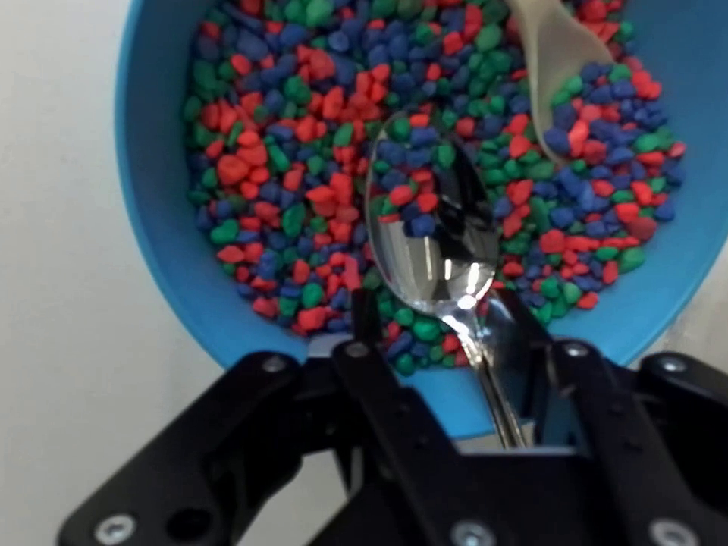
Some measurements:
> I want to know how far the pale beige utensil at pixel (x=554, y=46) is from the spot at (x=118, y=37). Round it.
6 in or so.
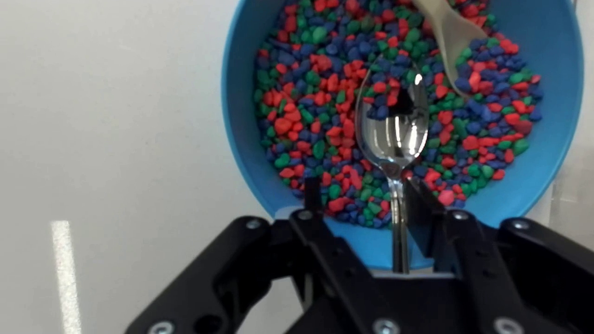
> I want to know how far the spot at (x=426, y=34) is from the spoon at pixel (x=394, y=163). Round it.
3 in or so.
